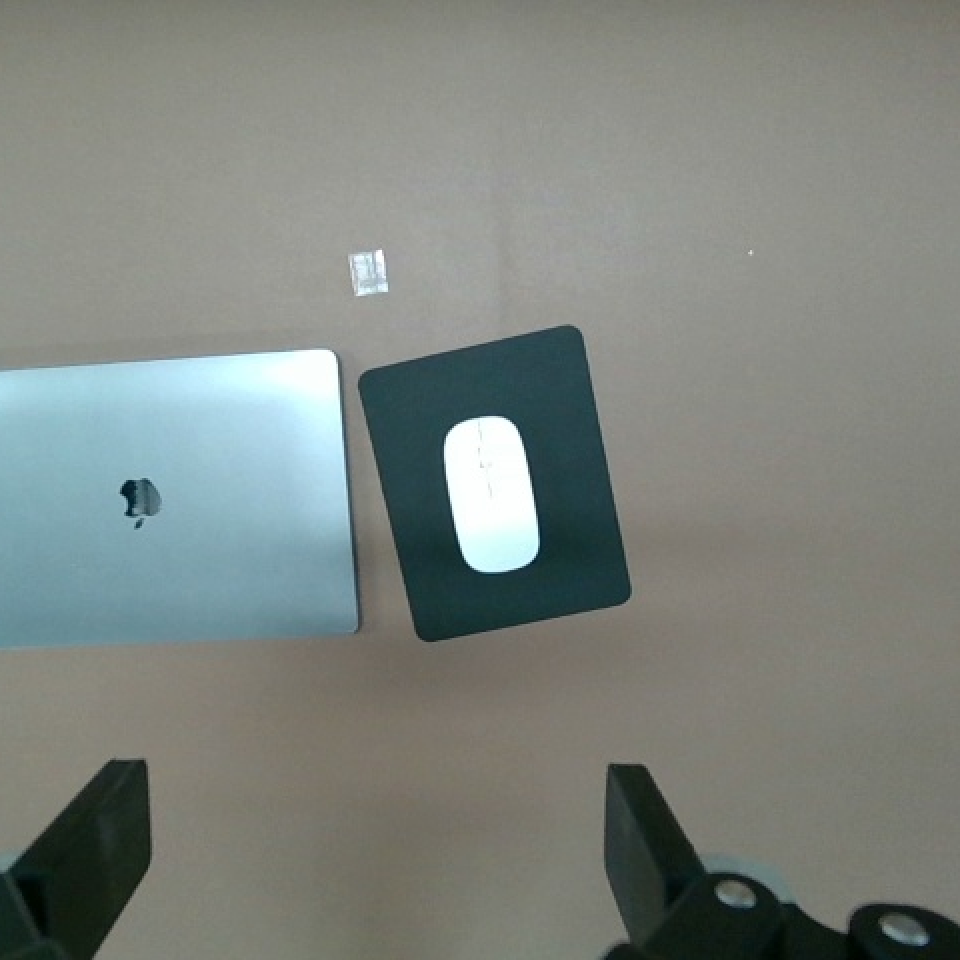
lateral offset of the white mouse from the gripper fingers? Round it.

5 cm to the right

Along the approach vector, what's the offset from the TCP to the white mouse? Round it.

40 cm

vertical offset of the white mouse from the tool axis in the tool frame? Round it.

4 cm up

